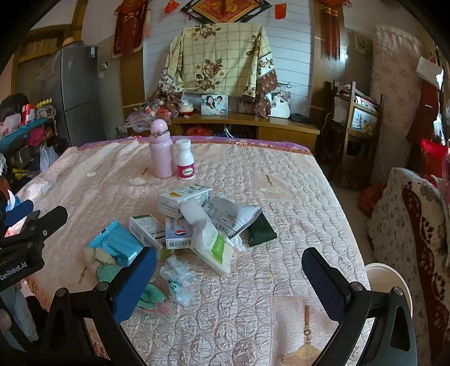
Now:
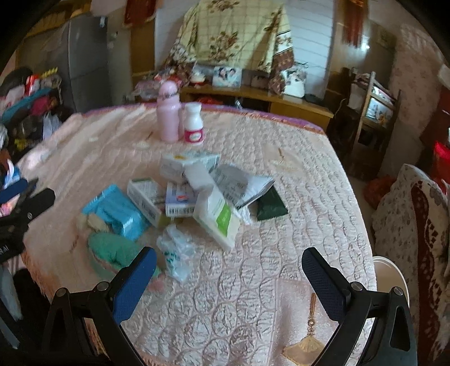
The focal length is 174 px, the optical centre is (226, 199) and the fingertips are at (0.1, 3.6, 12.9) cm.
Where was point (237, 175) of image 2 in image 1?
[227, 207]
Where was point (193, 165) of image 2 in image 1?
[187, 202]
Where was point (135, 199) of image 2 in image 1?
[137, 234]
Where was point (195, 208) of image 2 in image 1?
[192, 241]
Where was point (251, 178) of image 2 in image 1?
[240, 209]
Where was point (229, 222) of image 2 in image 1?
[223, 250]
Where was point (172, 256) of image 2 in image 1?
[175, 283]
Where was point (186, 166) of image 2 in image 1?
[181, 203]
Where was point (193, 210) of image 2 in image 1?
[190, 242]
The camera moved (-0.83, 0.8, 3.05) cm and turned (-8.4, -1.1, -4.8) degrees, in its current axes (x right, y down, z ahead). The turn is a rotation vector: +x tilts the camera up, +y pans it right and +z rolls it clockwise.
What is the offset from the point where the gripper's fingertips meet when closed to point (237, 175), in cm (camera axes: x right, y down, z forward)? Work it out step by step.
Match in image 1: (227, 207)
Lens distortion: small
With the camera's turn undone = (227, 207) rotated by (8.4, 1.1, 4.8) degrees = (231, 182)
Shift in y = 182 - 175 = 7 px, too small to triangulate
Depth ≈ 27.8 cm
Right of the camera ≈ 1.8 cm
Down from the camera ≈ -4.0 cm
Offset = (right, down, depth) - fingertips = (1.8, -4.0, 27.8) - (0.1, 3.6, 12.9) = (1.7, -7.6, 14.9) cm
If I closed now, would that point be between the fingertips? no
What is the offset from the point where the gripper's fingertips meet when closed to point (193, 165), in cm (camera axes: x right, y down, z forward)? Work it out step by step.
Match in image 1: (187, 202)
Lens distortion: small
With the camera's turn undone = (187, 202) rotated by (8.4, 1.1, 4.8) degrees = (191, 173)
Shift in y = 173 - 165 = 8 px, too small to triangulate
Depth ≈ 23.8 cm
Right of the camera ≈ -4.7 cm
Down from the camera ≈ -4.8 cm
Offset = (right, down, depth) - fingertips = (-4.7, -4.8, 23.8) - (0.1, 3.6, 12.9) = (-4.8, -8.4, 10.9) cm
If I closed now, would that point be between the fingertips? no
